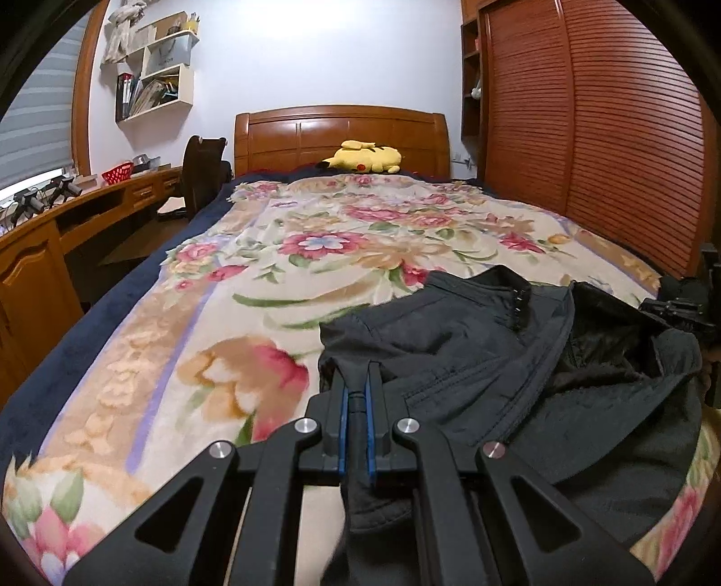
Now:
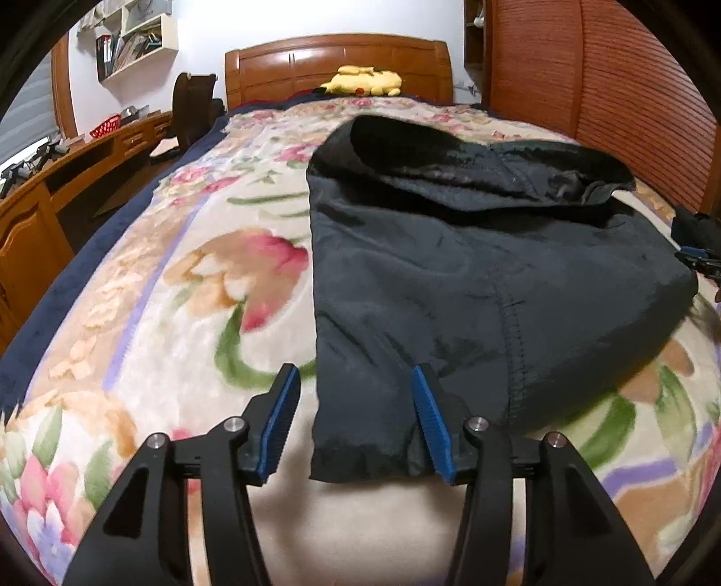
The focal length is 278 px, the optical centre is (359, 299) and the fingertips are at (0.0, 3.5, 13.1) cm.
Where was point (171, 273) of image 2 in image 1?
[184, 371]
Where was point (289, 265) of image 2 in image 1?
[292, 384]
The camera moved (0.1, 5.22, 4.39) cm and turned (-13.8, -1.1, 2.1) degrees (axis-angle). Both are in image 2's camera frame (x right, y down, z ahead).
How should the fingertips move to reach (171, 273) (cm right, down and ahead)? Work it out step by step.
In image 1: (184, 371)
Lens distortion: too large to triangulate
Estimated depth ≈ 24.7 cm
Right of the camera ≈ -20.1 cm
Down from the camera ≈ -2.8 cm
Offset = (right, down, depth) - fingertips = (-20.1, -2.8, 24.7) - (0.0, 3.5, 13.1) = (-20.1, -6.3, 11.6) cm
Between the fingers? no
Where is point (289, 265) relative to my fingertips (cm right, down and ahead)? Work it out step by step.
In image 1: (292, 384)
Lens distortion: too large to triangulate
Estimated depth ≈ 24.4 cm
Right of the camera = (x - centre x) * depth / focal length = (289 - 359) * 24.4 / 278 = -6.1 cm
Down from the camera = (y - centre y) * depth / focal length = (265 - 299) * 24.4 / 278 = -3.0 cm
Offset = (right, down, depth) - fingertips = (-6.1, -3.0, 24.4) - (0.0, 3.5, 13.1) = (-6.1, -6.5, 11.3) cm
Between the fingers? no
